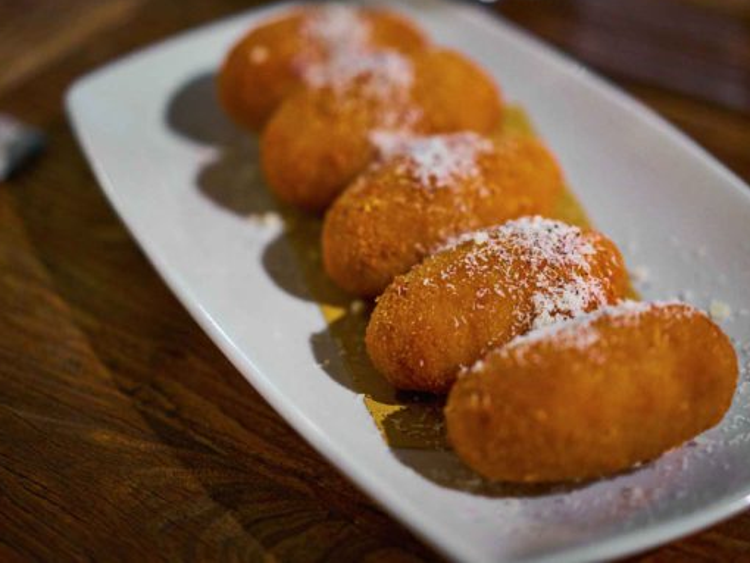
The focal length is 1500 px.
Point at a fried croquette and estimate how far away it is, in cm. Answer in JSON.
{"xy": [593, 396], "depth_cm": 35.0}
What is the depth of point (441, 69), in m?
0.48
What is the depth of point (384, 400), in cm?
38.9
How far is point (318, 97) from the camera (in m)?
0.47
